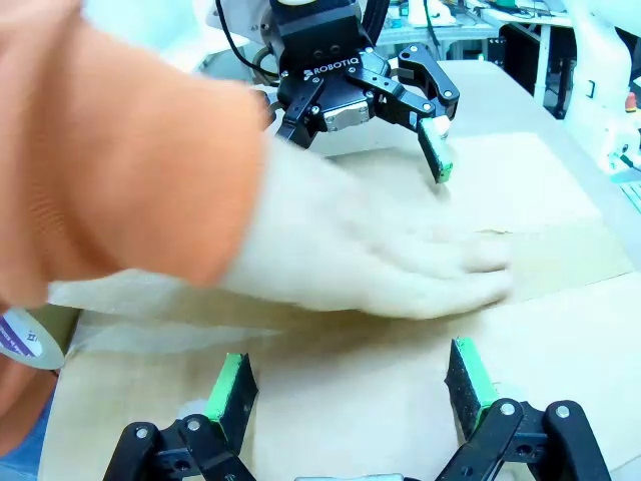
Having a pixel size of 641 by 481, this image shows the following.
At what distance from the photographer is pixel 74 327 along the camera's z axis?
7.87 inches

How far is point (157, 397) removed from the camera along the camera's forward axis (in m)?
0.147

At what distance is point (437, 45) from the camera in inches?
52.06

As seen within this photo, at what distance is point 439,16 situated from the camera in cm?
128.7

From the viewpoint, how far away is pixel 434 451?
11.4cm

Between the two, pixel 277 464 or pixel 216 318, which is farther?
pixel 216 318

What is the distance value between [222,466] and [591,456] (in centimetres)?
9.4

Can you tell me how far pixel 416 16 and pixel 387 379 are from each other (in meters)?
1.621

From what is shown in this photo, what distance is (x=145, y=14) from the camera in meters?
1.751

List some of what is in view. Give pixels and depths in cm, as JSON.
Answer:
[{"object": "cardboard", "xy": [541, 200], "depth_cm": 20.6}]

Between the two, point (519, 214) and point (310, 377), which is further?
point (519, 214)

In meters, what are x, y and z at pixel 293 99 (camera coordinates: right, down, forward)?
(-0.018, -0.096, 0.227)

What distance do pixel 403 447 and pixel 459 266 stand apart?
0.315 feet

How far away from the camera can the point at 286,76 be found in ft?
0.778

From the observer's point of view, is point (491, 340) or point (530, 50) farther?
point (530, 50)

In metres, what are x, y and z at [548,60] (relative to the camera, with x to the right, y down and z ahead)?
(1.109, -0.902, 1.366)

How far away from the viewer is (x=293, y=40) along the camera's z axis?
0.203m

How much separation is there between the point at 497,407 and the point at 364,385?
0.073 metres
